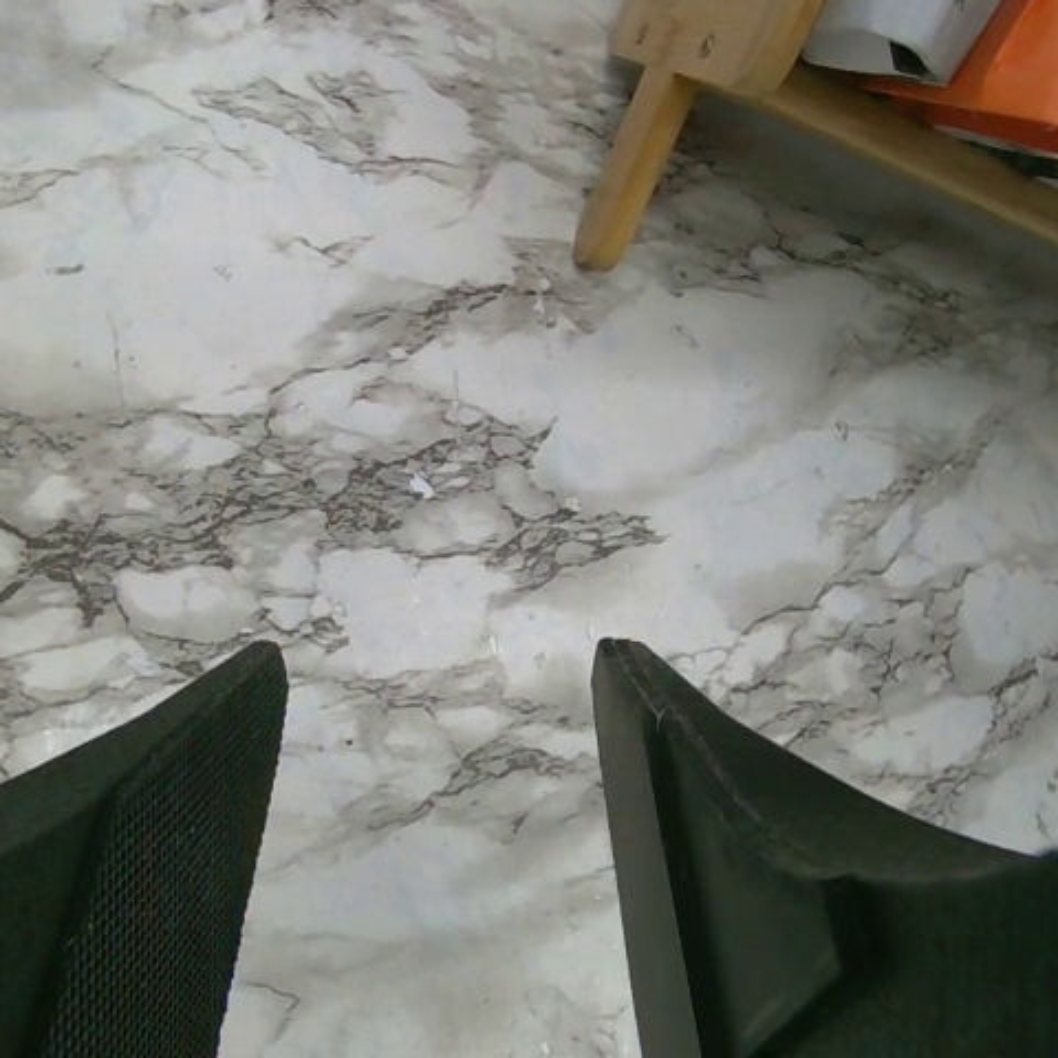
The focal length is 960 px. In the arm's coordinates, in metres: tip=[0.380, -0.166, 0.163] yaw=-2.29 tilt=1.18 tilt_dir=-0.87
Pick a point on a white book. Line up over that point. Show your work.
White book: pixel (913, 54)
Spot straight below the gripper: (277, 733)
Error right in the picture ~ 0.130 m
Error up in the picture ~ 0.166 m
Picture right, in the arm's axes = (cos(yaw), sin(yaw)) = (cos(-2.29), sin(-2.29)) = (-0.659, -0.752)
Picture up, in the arm's axes = (-sin(yaw), cos(yaw)) = (0.752, -0.659)
Move = error right * picture right + error up * picture up = 0.130 * (-0.659, -0.752) + 0.166 * (0.752, -0.659) = (0.039, -0.207) m
Target = tip + move = (0.380, -0.166) + (0.039, -0.207) = (0.419, -0.373) m
Length of the move = sqrt(0.039**2 + (-0.207)**2) = 0.211 m
Lined up before moving (within 0.02 m)? 0.211 >= 0.02, so no
